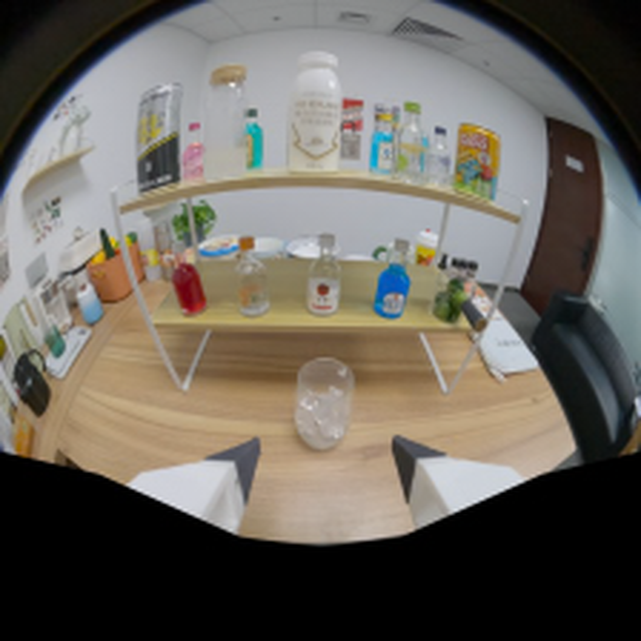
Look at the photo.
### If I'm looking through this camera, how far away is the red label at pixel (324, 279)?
Roughly 279mm.

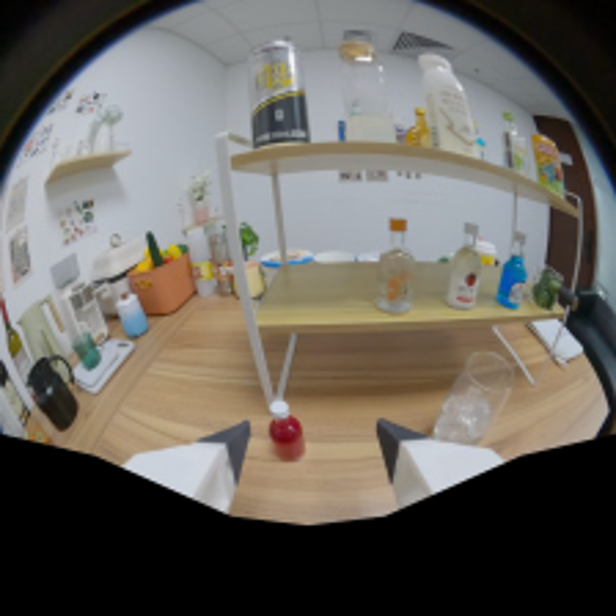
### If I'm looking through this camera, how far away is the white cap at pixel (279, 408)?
Roughly 220mm.

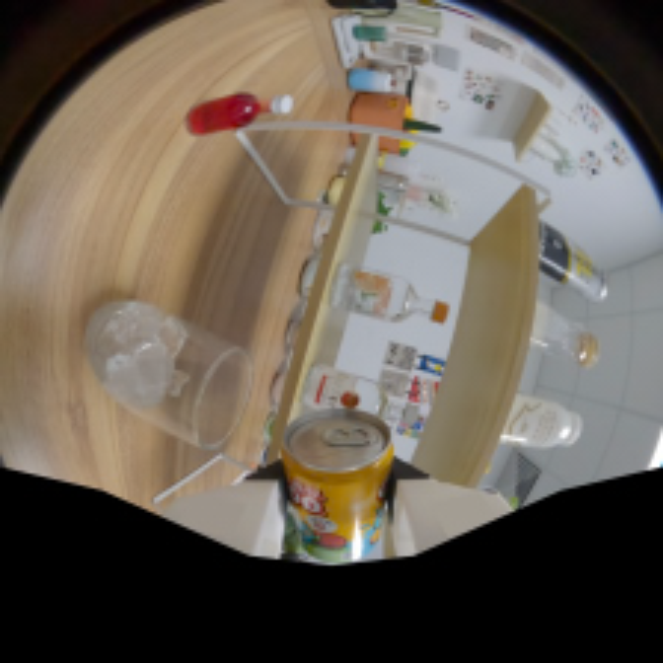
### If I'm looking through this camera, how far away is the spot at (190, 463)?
Roughly 319mm.

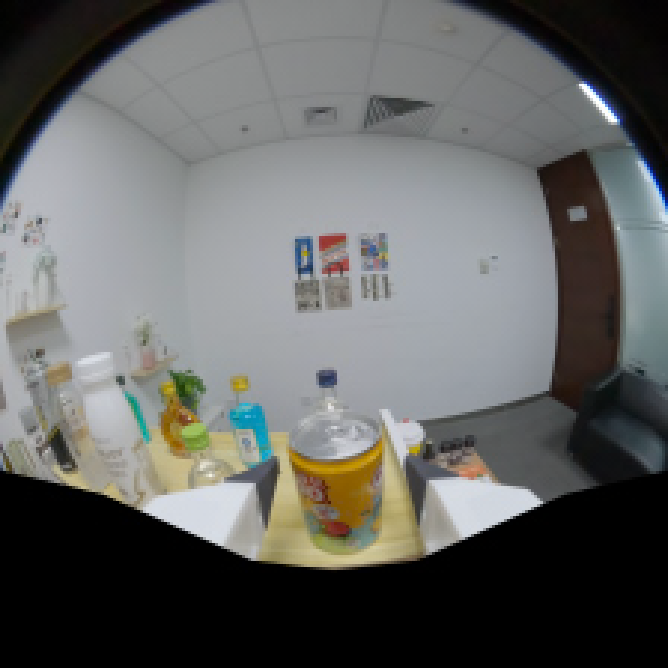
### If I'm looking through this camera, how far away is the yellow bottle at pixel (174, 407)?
Roughly 247mm.

